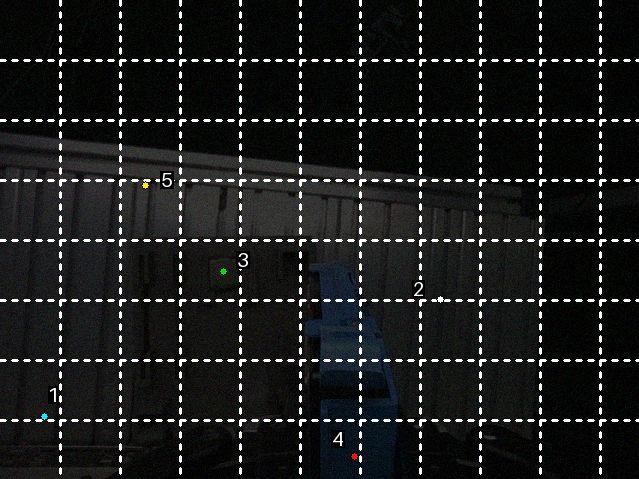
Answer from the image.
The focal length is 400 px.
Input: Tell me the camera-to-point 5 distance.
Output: Depth: 45.0 cm.
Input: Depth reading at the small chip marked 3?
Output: Approximately 44.4 cm.
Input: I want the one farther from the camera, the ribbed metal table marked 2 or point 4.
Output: The ribbed metal table marked 2.
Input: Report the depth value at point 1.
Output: It's 43.0 cm away.
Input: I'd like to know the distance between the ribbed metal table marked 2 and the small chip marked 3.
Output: Just about 26.8 cm.
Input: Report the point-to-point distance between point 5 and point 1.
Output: Looks like 27.7 cm.
